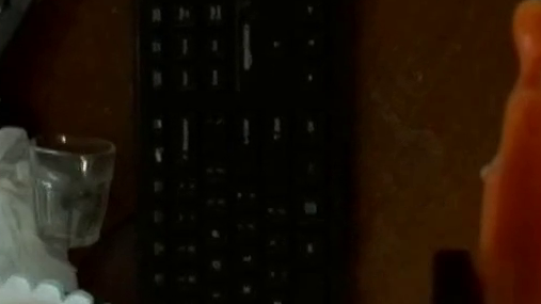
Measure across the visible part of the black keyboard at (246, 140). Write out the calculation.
Physical size ~ 13.2 cm
Endpoints: (139, 140), (351, 140)
Size in pixels = 351 - 139 = 212 px
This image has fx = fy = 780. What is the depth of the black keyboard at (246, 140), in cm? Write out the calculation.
Depth = focal length * physical size / size in pixels = 780 * 13.2 / 212 = 48.6 cm
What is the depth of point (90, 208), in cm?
49.2
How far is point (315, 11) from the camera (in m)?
0.45
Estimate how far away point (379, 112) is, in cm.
46.3
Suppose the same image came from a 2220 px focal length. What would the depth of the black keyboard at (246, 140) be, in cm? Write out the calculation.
Depth = focal length * physical size / size in pixels = 2220 * 13.2 / 212 = 138.2 cm
